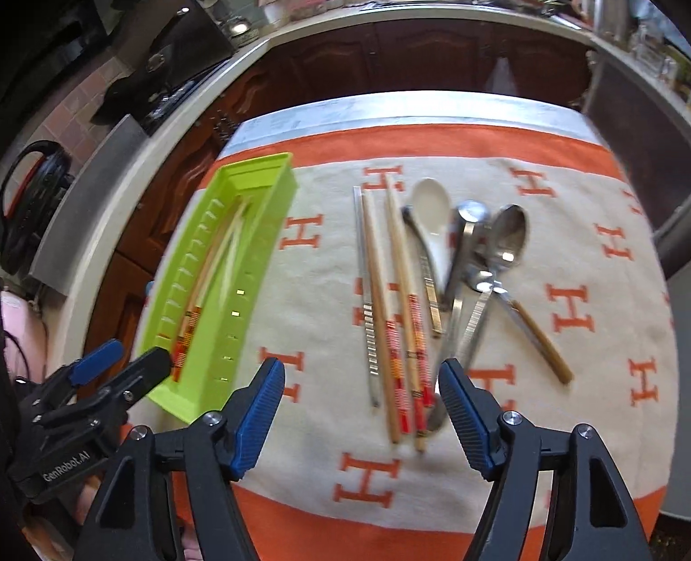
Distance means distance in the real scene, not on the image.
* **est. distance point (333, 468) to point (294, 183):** 306 millimetres
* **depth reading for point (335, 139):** 361 millimetres
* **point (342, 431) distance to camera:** 196 millimetres
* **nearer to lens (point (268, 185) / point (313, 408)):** Point (313, 408)
